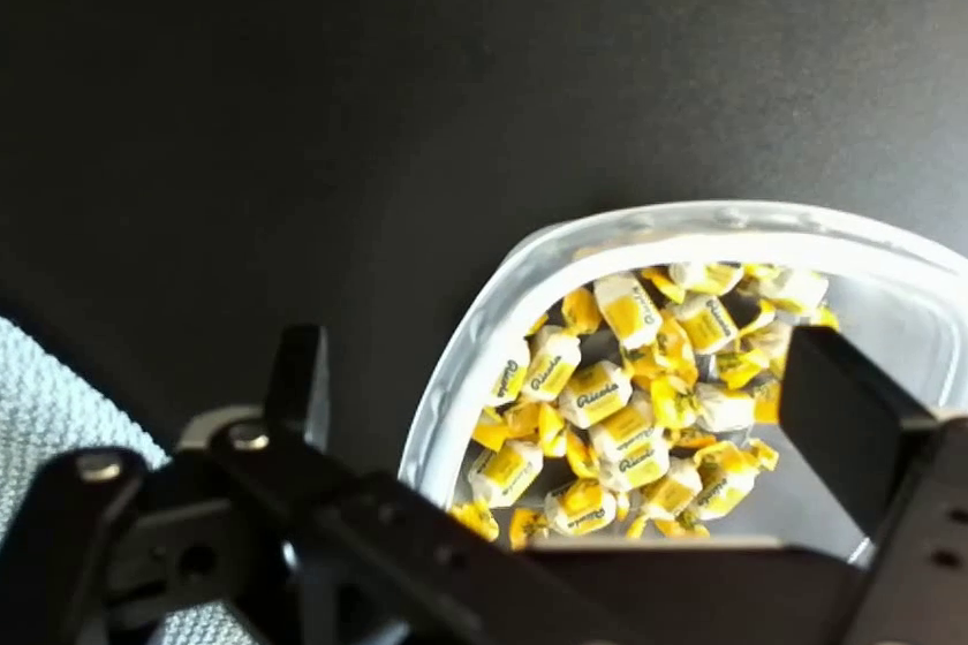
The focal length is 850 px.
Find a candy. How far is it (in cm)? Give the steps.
Pixel: (594, 394)
Edge pixels: (563, 412), (628, 374)
Apparent span = sqrt((628 - 563)^2 + (412 - 374)^2) = 75 px
Physical span: about 2.4 cm
Distance from the camera = focal length * physical span / apparent span = 850 * 2.4 / 75 = 27.2 cm
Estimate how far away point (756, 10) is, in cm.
23.3
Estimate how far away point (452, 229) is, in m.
0.250
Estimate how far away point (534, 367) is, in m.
0.261
